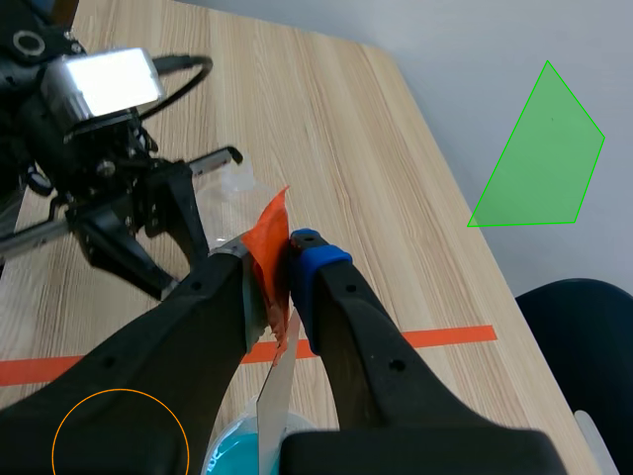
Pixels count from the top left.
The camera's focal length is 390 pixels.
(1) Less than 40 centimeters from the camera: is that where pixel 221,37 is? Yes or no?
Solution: no
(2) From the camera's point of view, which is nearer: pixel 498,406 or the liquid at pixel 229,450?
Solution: the liquid at pixel 229,450
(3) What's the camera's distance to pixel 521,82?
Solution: 77.4 centimeters
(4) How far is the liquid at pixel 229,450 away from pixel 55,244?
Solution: 26.1 centimeters
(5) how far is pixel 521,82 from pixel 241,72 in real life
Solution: 55.5 centimeters
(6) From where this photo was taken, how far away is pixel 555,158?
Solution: 83.8 centimeters
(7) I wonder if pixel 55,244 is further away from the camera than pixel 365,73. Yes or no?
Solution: no
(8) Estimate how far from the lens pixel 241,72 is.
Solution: 63.7 centimeters
